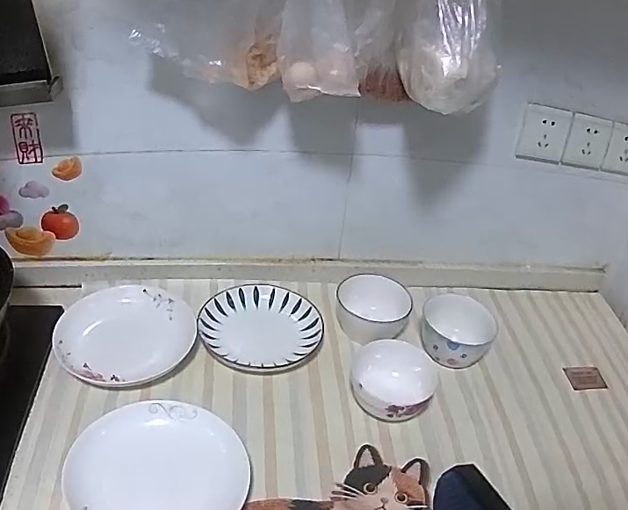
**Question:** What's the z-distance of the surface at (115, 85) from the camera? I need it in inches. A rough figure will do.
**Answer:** about 26 inches

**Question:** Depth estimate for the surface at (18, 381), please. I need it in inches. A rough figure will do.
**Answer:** about 25 inches

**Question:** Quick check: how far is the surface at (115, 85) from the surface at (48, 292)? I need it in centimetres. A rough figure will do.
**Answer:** about 37 centimetres

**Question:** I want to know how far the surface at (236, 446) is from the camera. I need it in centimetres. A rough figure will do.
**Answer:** about 58 centimetres

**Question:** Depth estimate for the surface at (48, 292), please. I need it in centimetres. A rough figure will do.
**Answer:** about 80 centimetres

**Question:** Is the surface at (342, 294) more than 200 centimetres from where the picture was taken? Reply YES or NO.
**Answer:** NO

